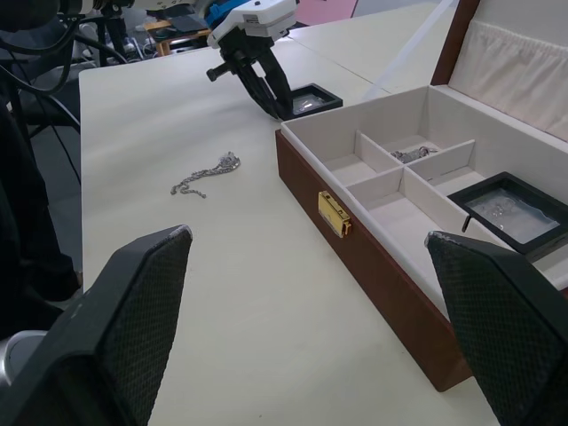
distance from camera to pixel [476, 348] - 8.0 cm
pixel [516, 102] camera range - 29.5 cm
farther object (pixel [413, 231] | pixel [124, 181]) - Pixel [124, 181]
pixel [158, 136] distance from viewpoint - 41.6 cm
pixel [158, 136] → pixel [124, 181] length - 9.0 cm
